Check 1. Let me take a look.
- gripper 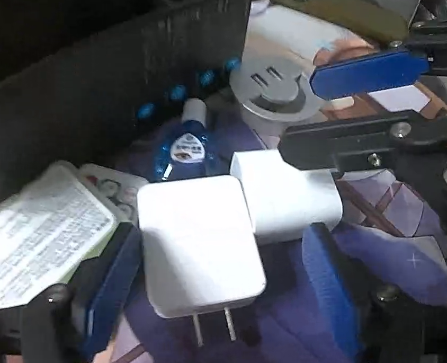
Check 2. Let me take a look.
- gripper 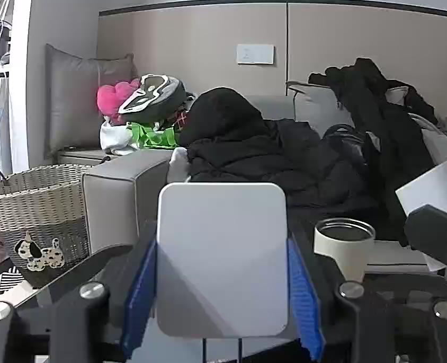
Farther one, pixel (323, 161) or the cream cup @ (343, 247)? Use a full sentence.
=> Given pixel (323, 161) and the cream cup @ (343, 247), the farther one from the lens is pixel (323, 161).
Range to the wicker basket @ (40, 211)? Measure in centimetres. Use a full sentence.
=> The wicker basket @ (40, 211) has a depth from the camera of 100.8 centimetres.
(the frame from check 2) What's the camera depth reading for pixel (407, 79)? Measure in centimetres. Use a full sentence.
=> The estimated depth of pixel (407, 79) from the camera is 127.9 centimetres.
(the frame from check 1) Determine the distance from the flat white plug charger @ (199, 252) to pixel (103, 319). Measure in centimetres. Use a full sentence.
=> The straight-line distance between the flat white plug charger @ (199, 252) and pixel (103, 319) is 5.3 centimetres.
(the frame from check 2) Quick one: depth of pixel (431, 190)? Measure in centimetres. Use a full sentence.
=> The camera's distance to pixel (431, 190) comes out to 12.3 centimetres.
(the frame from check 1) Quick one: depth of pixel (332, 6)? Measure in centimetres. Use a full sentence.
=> In camera coordinates, pixel (332, 6) has a depth of 27.8 centimetres.
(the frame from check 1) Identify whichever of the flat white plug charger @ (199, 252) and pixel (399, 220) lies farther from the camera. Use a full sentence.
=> Given the flat white plug charger @ (199, 252) and pixel (399, 220), the farther one from the lens is pixel (399, 220).
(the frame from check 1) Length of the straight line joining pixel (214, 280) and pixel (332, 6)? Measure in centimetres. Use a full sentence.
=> Pixel (214, 280) and pixel (332, 6) are 28.7 centimetres apart.
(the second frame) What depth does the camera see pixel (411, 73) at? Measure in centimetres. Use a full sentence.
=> The z-distance from the camera to pixel (411, 73) is 126.8 centimetres.
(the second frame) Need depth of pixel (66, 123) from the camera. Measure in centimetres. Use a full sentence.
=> Pixel (66, 123) sits 133.4 centimetres from the camera.
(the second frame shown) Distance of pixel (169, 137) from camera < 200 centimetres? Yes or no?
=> yes
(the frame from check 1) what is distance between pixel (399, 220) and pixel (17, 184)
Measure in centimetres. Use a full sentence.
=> As the crow flies, pixel (399, 220) to pixel (17, 184) is 20.2 centimetres.
